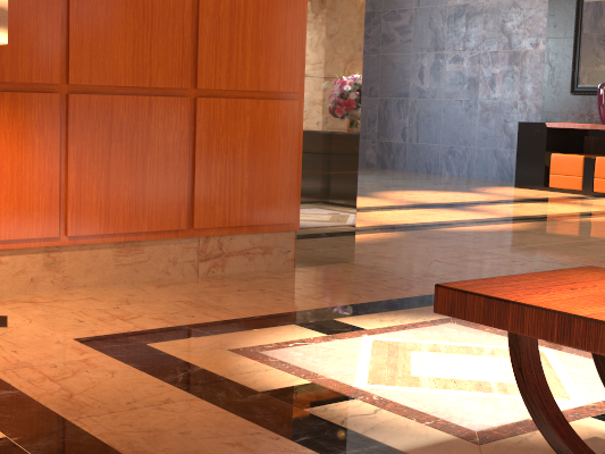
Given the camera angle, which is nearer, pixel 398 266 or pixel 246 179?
pixel 246 179

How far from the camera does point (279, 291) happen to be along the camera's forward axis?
5.53 meters

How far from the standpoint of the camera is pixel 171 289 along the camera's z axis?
5.43m

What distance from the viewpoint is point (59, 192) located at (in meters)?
5.21

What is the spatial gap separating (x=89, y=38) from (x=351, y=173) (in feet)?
6.75

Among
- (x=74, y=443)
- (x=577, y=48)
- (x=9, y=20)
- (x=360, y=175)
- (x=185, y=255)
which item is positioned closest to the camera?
(x=74, y=443)

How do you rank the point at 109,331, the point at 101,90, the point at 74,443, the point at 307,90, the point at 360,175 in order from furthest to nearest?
the point at 360,175, the point at 307,90, the point at 101,90, the point at 109,331, the point at 74,443

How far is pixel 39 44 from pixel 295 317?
1.89 m

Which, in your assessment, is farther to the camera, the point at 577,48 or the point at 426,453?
the point at 577,48

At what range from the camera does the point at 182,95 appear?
18.4 ft

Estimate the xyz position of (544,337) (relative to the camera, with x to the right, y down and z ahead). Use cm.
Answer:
(61, 28, 259)

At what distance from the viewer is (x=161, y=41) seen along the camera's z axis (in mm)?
5477

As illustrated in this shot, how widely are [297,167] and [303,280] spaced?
76 cm

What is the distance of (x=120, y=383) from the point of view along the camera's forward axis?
3.62 metres

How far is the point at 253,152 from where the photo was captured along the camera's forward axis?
5965mm

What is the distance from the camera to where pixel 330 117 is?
20.9ft

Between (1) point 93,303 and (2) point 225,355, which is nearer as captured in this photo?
(2) point 225,355

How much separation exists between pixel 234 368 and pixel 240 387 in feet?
0.86

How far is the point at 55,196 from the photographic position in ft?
17.0

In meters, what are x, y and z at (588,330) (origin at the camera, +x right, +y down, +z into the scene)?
(0.69, 0.25, 2.49)

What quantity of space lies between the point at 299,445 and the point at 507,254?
4480 mm

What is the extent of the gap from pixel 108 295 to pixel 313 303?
42.2 inches

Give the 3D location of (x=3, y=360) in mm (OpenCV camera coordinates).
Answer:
(-1162, 520, 3850)
